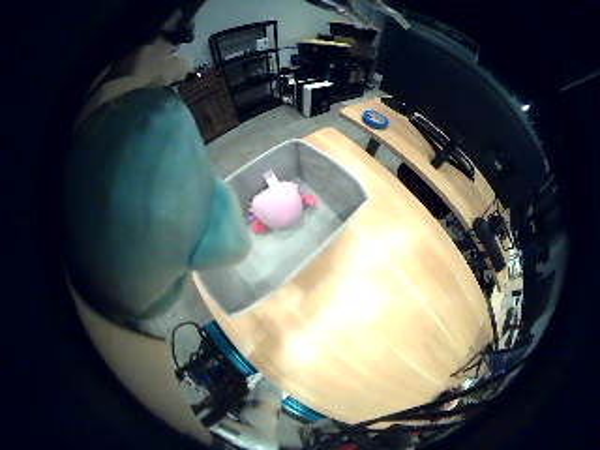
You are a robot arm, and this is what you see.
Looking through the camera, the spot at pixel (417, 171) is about 44 cm away.
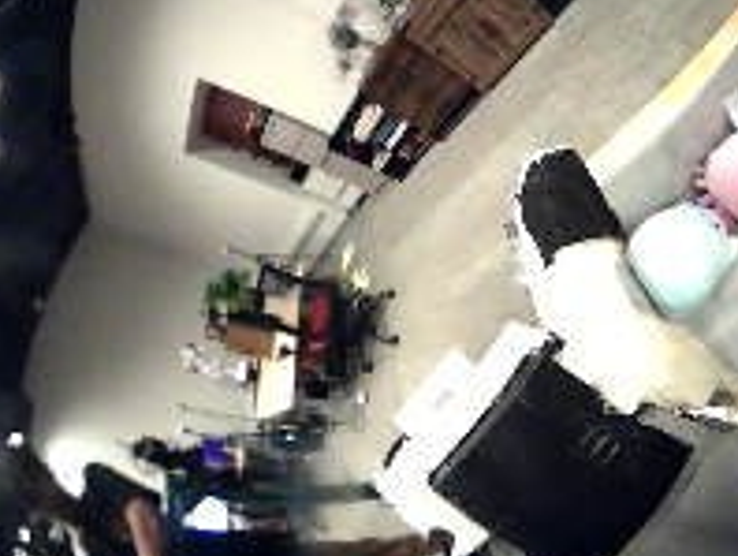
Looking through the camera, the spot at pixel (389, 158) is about 258 cm away.
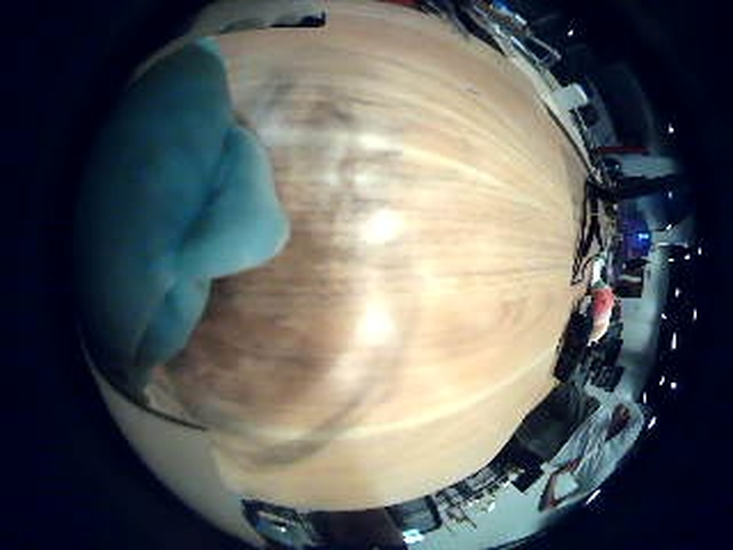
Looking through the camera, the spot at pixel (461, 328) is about 9 cm away.
